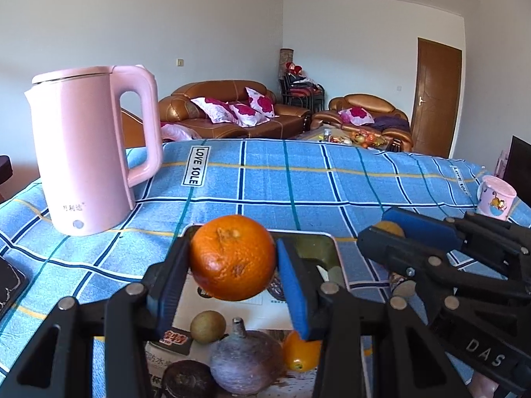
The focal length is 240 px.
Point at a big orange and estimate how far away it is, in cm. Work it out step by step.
Location: (233, 250)
Edges: (190, 257), (275, 257)
Span in pixels = 275 − 190 = 85 px
Real span ≈ 4.1 cm
Depth = focal length × real span ÷ span in pixels = 240 × 4.1 ÷ 85 = 11.6 cm
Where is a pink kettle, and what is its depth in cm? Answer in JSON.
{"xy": [88, 180], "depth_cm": 26.2}
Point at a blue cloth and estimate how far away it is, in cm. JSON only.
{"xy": [335, 189], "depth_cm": 36.8}
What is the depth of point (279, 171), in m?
0.40
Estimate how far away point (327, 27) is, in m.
3.40
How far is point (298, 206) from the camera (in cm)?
34.2
